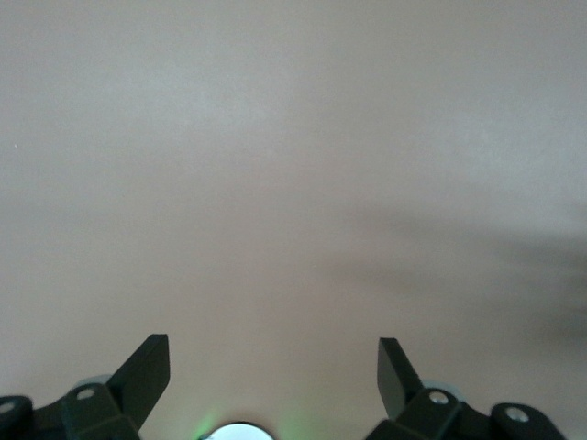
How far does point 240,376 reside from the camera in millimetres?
673

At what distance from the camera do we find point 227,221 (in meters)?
0.614

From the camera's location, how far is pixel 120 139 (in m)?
0.592

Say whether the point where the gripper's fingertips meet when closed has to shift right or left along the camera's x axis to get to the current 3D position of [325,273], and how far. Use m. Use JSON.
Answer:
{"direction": "right", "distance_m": 0.061}

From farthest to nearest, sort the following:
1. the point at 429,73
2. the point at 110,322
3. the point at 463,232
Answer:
1. the point at 110,322
2. the point at 463,232
3. the point at 429,73

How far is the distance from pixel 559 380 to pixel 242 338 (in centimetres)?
59.3

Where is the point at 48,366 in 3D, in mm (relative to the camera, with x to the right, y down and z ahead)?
(-480, 275, 681)

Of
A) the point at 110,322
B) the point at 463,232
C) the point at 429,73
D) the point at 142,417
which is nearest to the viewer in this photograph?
the point at 142,417

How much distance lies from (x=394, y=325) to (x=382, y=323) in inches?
0.94

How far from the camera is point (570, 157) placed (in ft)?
1.892

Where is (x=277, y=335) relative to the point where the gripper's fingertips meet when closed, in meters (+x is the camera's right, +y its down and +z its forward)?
(-0.025, 0.144, 0.490)

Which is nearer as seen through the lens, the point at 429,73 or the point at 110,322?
the point at 429,73

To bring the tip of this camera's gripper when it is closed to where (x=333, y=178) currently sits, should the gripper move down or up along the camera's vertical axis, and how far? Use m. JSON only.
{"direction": "up", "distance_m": 0.139}

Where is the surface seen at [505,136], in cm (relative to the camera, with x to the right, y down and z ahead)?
(34.1, -14.3, 57.3)

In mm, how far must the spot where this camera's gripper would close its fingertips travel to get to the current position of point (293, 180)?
454

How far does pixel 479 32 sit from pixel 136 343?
0.792 meters

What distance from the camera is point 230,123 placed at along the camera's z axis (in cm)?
58.2

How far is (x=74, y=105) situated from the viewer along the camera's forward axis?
583 millimetres

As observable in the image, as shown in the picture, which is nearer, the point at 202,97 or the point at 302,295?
the point at 202,97

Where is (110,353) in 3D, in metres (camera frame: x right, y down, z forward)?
(-0.354, 0.247, 0.671)

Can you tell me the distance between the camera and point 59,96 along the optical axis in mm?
580

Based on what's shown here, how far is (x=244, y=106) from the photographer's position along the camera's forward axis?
0.576 metres

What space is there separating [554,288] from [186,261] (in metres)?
0.652

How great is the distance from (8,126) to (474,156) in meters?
0.778

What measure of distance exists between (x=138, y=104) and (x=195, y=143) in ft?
0.365

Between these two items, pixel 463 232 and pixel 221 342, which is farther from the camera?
pixel 221 342

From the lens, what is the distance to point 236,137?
0.586 metres
